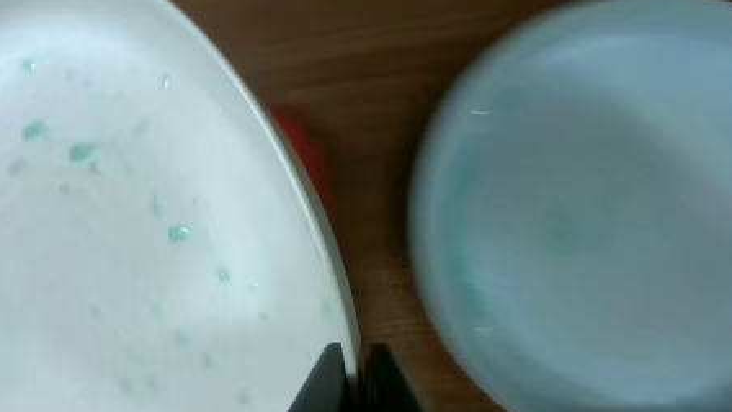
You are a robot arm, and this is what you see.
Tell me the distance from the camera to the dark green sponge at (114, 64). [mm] There isn't a dark green sponge in this view.
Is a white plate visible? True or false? True.
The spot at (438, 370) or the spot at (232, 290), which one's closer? The spot at (232, 290).
